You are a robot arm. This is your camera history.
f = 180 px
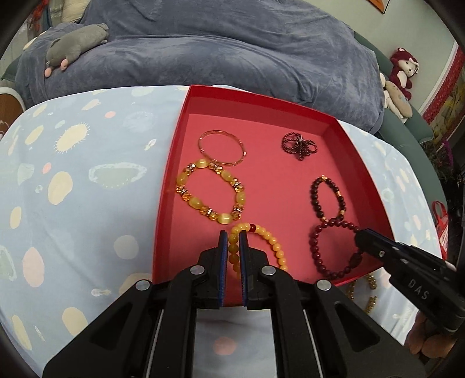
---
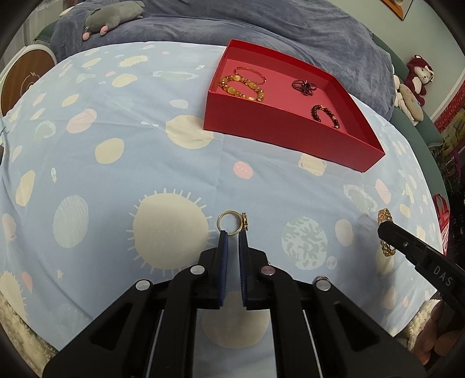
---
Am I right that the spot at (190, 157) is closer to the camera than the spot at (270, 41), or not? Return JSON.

{"value": true}

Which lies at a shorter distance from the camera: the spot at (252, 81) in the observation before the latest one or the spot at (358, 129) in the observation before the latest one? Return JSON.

{"value": "spot at (358, 129) in the observation before the latest one"}

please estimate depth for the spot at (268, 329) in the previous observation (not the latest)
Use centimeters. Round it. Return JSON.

{"value_cm": 12}

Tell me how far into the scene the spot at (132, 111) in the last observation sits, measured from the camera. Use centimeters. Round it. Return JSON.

{"value_cm": 18}

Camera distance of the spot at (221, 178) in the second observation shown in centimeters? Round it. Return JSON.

{"value_cm": 16}

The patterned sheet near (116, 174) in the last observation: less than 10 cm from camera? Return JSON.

{"value": false}

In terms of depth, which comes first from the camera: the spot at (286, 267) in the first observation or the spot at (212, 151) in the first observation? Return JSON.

{"value": "spot at (286, 267) in the first observation"}

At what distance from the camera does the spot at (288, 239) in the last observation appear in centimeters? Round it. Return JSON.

{"value_cm": 15}

